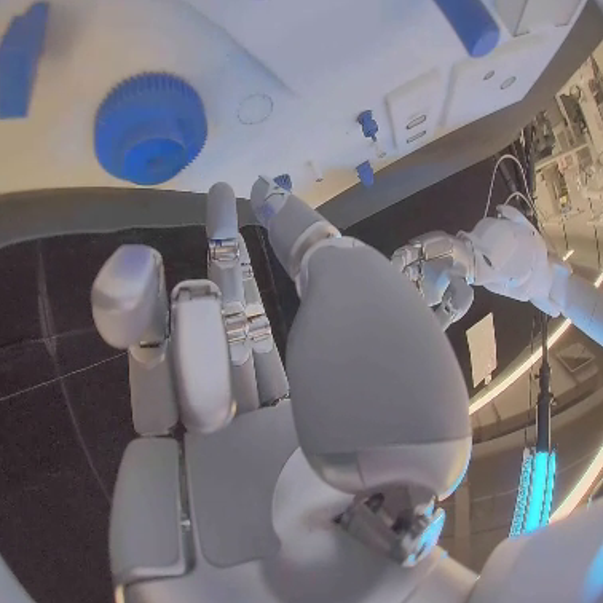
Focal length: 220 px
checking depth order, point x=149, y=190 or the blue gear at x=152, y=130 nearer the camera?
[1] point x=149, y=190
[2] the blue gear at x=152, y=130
2
